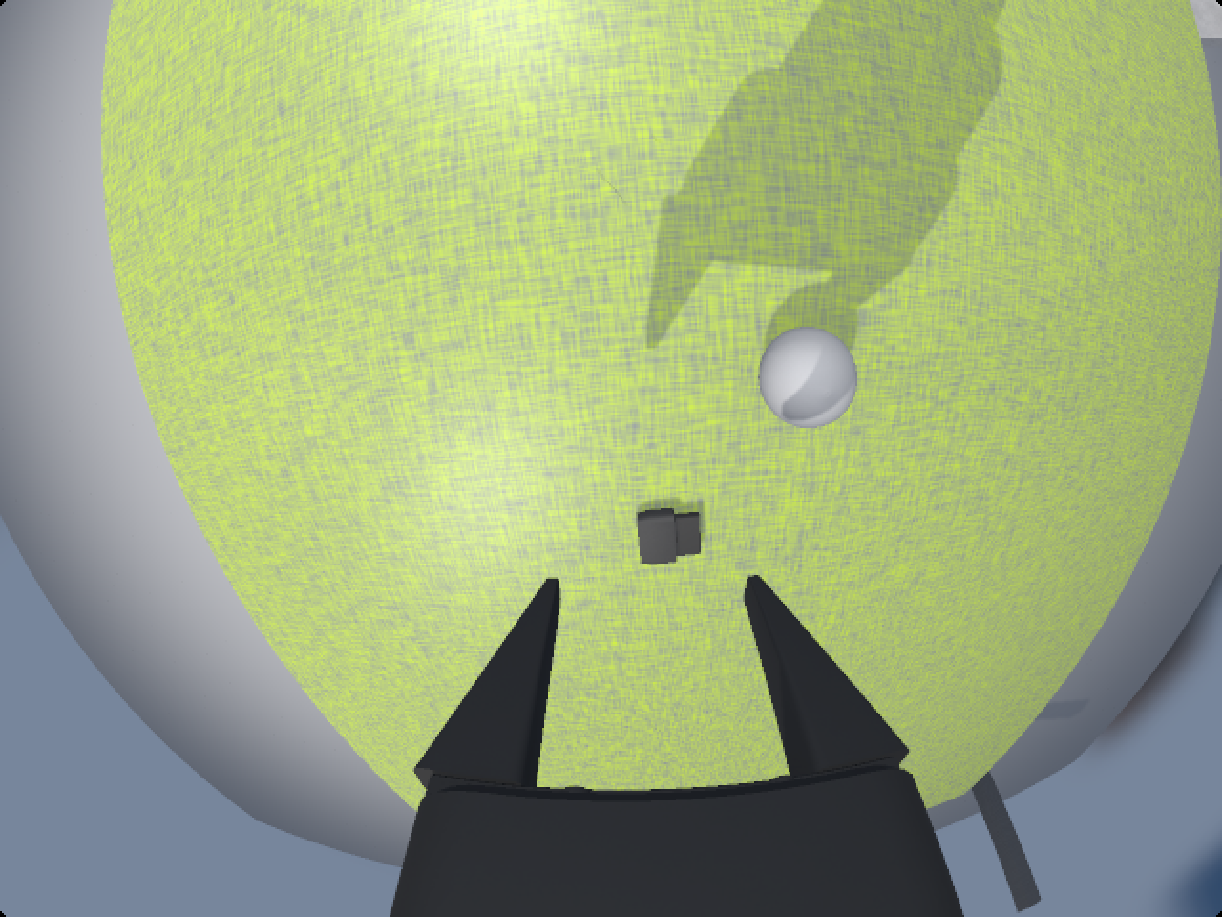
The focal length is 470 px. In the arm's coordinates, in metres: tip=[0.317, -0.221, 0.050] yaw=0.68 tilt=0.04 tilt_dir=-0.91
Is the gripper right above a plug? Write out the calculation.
Plug: at (667, 535)
Going straight down, the gripper lands at: (642, 455)
Offset right in the picture ≈ 0.012 m
Offset up in the picture ≈ -0.037 m
Picture right, in the arm's axes = (cos(yaw), sin(yaw)) = (cos(0.68), sin(0.68)) = (0.778, 0.629)
Picture up, in the arm's axes = (-sin(yaw), cos(yaw)) = (-0.629, 0.778)
Move = offset right × picture right + offset up × picture up = 0.012 × (0.778, 0.629) + (-0.037) × (-0.629, 0.778) = (0.033, -0.021) m
New position = tip + move = (0.317, -0.221) + (0.033, -0.021) = (0.350, -0.242) m
Distance to move = √(0.033² + (-0.021)²) = 0.039 m
Lined up (within 0.02 m)? 0.039 ≥ 0.02, so no
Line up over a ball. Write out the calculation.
Ball: at (808, 377)
Going straight down, the gripper lands at: (642, 455)
Offset right in the picture ≈ 0.057 m
Offset up in the picture ≈ 0.049 m
Picture right, in the arm's axes = (cos(yaw), sin(yaw)) = (cos(0.68), sin(0.68)) = (0.778, 0.629)
Picture up, in the arm's axes = (-sin(yaw), cos(yaw)) = (-0.629, 0.778)
Move = offset right × picture right + offset up × picture up = 0.057 × (0.778, 0.629) + 0.049 × (-0.629, 0.778) = (0.014, 0.074) m
New position = tip + move = (0.317, -0.221) + (0.014, 0.074) = (0.331, -0.147) m
Distance to move = √(0.014² + 0.074²) = 0.075 m
Lined up before moving (within 0.02 m)? 0.075 ≥ 0.02, so no
